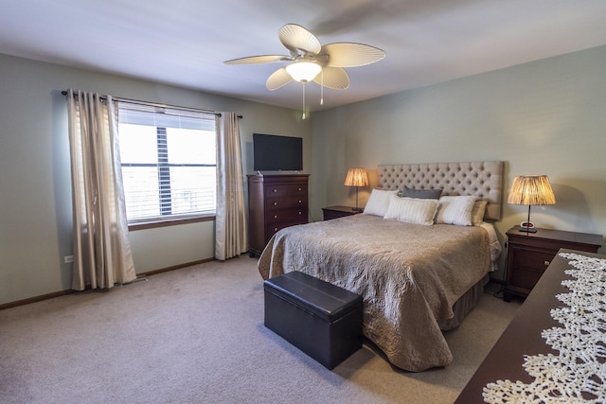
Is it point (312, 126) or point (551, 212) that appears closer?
point (551, 212)

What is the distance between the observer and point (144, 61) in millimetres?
3027

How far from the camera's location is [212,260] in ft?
14.5

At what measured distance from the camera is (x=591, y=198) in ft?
9.29

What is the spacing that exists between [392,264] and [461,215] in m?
1.66

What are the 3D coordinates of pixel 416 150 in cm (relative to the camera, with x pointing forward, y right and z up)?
(411, 163, 74)

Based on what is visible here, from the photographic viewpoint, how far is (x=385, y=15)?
2.14 meters

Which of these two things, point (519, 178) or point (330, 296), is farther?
point (519, 178)

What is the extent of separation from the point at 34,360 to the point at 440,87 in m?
4.96

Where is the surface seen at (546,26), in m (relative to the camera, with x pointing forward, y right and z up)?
(2.30, 1.96, 1.42)

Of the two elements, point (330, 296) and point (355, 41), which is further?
point (355, 41)

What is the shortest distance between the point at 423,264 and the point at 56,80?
13.4 ft

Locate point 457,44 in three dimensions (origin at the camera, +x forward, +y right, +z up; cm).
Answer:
(263, 143, 145)

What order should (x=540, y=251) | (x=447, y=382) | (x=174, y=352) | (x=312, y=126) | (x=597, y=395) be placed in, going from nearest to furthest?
(x=597, y=395)
(x=447, y=382)
(x=174, y=352)
(x=540, y=251)
(x=312, y=126)

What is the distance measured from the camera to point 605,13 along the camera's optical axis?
2.14m

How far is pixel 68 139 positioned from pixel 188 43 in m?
1.82

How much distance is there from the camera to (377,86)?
389 centimetres

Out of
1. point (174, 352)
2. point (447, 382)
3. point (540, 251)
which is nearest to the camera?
point (447, 382)

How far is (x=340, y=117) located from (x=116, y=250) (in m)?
3.96

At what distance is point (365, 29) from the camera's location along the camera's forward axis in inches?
93.0

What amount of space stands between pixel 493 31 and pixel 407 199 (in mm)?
1867

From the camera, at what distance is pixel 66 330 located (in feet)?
8.29

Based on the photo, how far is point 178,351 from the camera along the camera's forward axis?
7.36 feet
